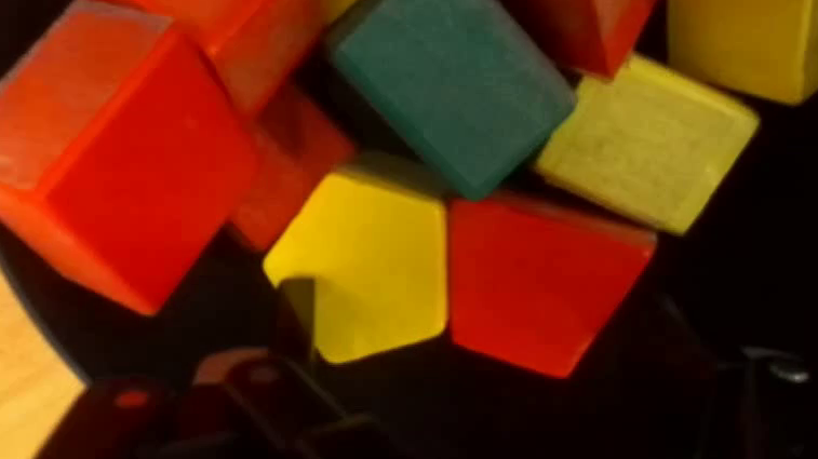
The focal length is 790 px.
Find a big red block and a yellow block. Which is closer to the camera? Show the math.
Big red block: at (143, 169), depth ≈ 13.0 cm
Yellow block: at (380, 266), depth ≈ 15.3 cm
Comparison: 13.0 < 15.3
Closer to the camera: big red block
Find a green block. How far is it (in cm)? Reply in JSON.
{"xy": [451, 71], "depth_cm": 13.9}
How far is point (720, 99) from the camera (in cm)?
14.2
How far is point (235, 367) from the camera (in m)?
0.122
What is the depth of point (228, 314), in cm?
18.0
